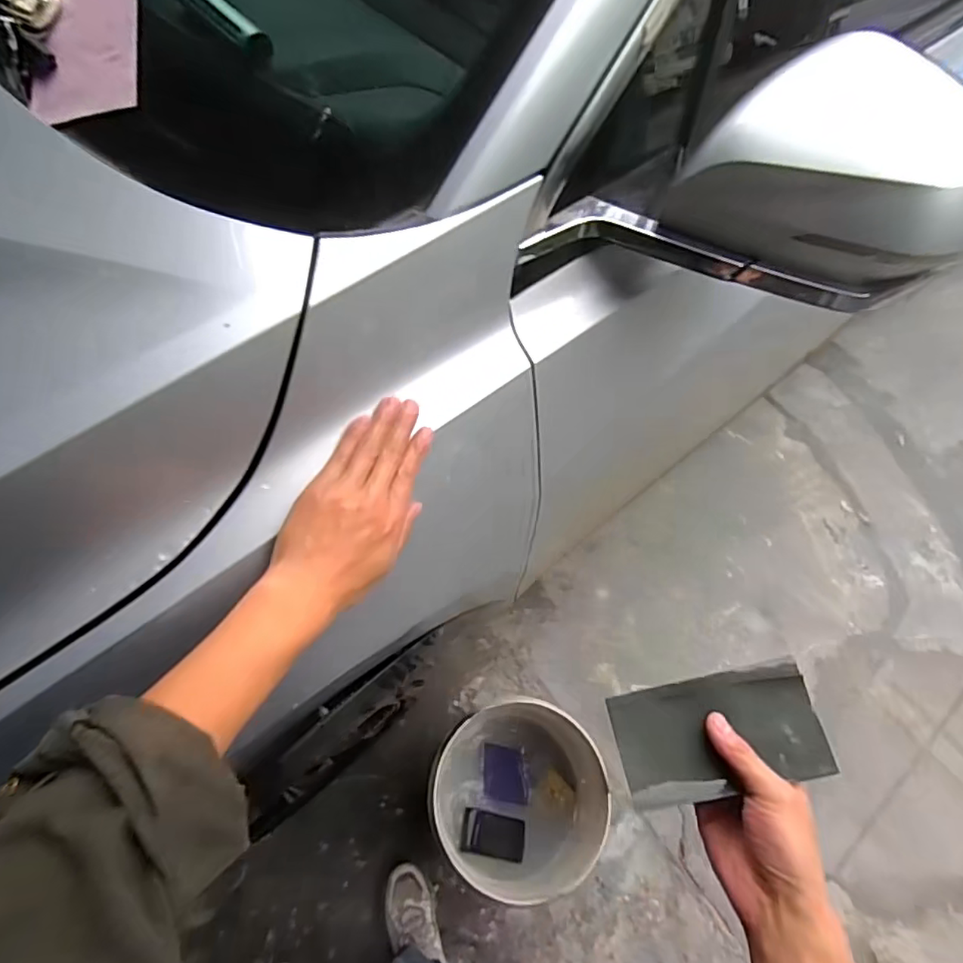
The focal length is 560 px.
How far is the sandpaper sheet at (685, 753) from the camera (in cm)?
40.7
